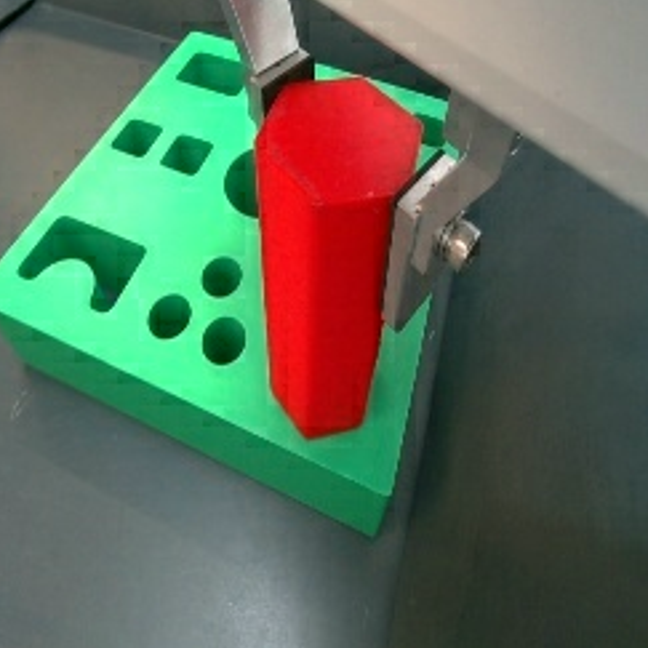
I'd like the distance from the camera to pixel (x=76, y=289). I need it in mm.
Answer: Approx. 223 millimetres
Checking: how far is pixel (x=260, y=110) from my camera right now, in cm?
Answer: Approx. 13.8 centimetres
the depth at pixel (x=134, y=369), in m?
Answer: Approx. 0.202 metres
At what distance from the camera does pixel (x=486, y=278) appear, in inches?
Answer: Approx. 10.4 inches
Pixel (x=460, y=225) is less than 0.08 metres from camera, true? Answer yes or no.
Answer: No
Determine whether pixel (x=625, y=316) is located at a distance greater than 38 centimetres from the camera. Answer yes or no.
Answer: No
